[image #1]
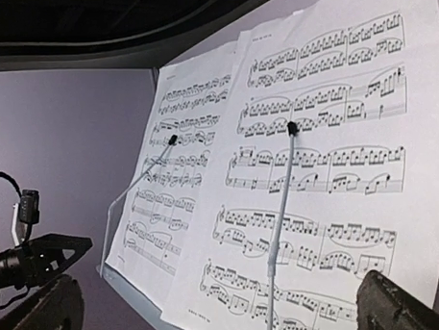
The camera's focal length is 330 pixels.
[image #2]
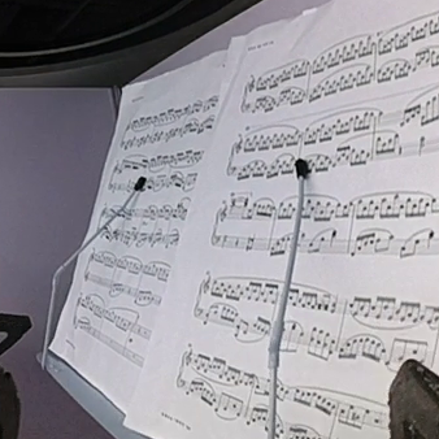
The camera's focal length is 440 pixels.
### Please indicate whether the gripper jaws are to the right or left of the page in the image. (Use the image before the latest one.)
left

